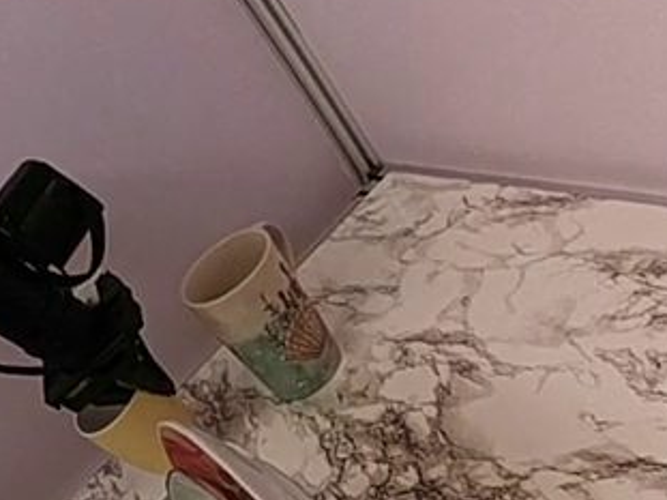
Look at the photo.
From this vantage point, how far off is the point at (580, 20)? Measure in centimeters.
56.1
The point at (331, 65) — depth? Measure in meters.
0.872
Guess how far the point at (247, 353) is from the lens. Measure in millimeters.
622
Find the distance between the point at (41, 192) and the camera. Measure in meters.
0.502
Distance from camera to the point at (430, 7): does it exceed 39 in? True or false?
False.
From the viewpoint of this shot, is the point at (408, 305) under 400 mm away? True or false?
False.
